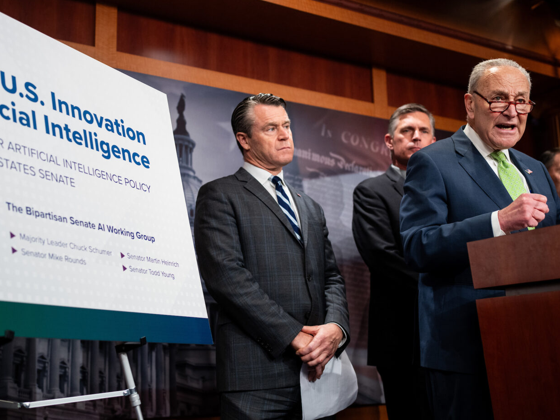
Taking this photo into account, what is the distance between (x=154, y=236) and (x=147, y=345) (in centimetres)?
122

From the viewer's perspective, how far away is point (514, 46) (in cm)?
439

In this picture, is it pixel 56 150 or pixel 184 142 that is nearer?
pixel 56 150

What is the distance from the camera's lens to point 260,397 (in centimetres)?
197

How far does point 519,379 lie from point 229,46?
281cm

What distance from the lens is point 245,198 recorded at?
7.34 ft

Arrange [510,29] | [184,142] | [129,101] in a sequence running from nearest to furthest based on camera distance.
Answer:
1. [129,101]
2. [184,142]
3. [510,29]

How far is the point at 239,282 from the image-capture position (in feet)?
6.63

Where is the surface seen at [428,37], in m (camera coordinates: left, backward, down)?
(-0.99, -3.96, -1.16)

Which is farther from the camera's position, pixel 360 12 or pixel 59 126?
pixel 360 12

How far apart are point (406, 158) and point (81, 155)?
179 centimetres

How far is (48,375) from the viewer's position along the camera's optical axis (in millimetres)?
2496

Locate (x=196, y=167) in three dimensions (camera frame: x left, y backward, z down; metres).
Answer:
(0.45, -3.10, -0.23)

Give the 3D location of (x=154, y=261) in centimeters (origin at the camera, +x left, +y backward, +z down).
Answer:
(36, -167, 15)

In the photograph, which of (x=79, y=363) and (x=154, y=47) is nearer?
(x=79, y=363)

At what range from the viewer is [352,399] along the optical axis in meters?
2.19

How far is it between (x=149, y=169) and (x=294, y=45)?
2.31 m

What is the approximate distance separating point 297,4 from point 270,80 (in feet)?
1.62

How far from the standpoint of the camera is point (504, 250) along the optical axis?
4.46ft

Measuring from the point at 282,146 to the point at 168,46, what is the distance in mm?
1345

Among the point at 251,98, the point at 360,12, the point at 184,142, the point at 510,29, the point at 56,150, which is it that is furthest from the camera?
the point at 510,29

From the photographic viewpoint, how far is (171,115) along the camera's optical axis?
10.3 ft

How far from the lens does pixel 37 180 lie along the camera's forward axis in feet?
4.61
